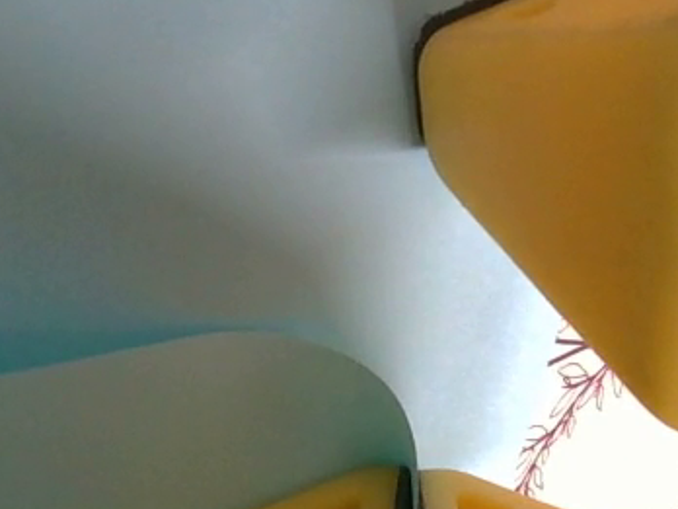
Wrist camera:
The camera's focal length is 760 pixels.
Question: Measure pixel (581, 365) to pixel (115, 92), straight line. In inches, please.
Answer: Roughly 3.1 inches.

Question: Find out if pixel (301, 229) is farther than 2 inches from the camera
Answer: Yes.

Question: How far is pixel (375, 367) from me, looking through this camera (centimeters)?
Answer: Roughly 8.8 centimeters.

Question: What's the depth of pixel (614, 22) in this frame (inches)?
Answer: Roughly 2.0 inches.

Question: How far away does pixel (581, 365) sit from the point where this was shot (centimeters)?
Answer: Roughly 11.1 centimeters.

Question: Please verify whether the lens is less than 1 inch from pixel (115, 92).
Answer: No.

